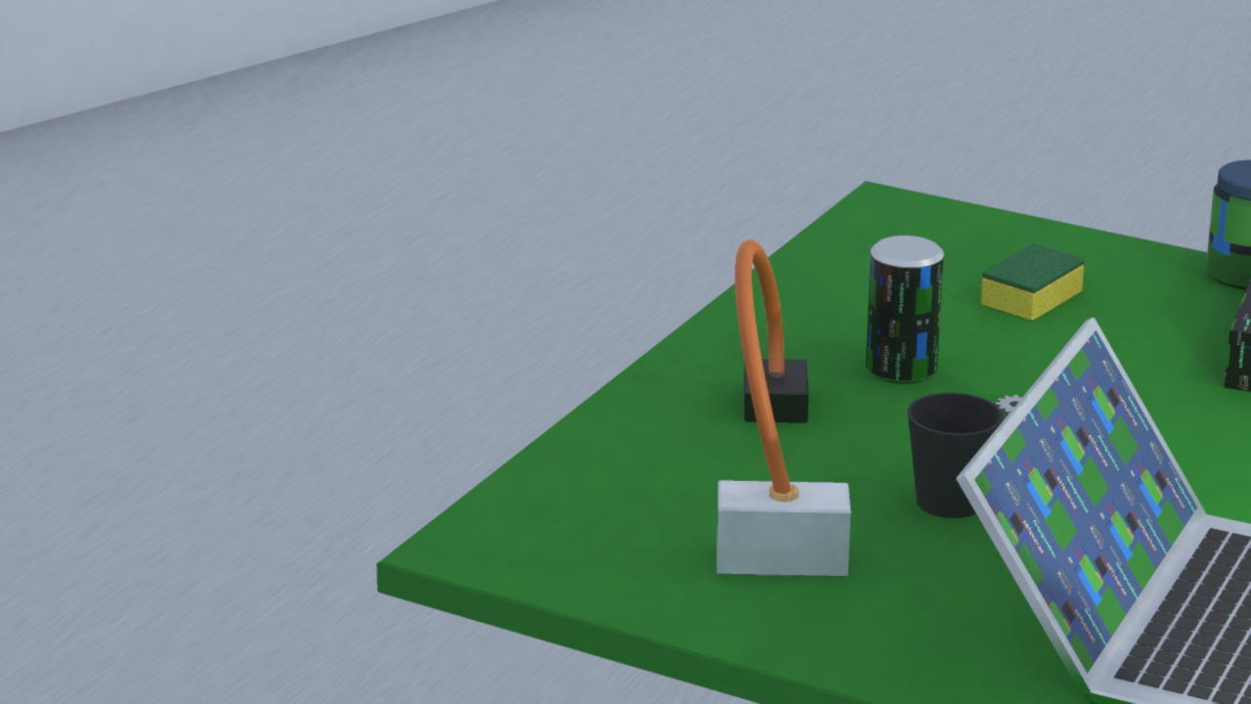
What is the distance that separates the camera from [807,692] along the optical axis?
7.893 feet

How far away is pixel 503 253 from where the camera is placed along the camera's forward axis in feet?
16.887

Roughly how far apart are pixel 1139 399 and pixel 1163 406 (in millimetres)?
233

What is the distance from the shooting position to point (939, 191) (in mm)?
5405

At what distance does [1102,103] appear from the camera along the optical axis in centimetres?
579.4

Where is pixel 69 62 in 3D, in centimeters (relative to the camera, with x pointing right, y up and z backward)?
(-99.6, 51.9, -566.0)

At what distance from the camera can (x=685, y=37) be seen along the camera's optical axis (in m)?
6.094

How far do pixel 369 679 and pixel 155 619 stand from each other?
32.0cm

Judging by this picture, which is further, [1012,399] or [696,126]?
[696,126]

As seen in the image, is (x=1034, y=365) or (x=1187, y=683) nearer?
(x=1187, y=683)

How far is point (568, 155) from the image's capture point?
553.6cm

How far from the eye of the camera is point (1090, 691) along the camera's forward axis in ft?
7.804

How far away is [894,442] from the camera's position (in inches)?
109.14

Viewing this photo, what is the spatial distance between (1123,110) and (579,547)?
11.024ft

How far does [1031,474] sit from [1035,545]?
0.063m

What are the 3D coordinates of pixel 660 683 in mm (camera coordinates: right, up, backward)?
(43, -414, -3942)

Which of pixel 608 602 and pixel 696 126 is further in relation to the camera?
pixel 696 126
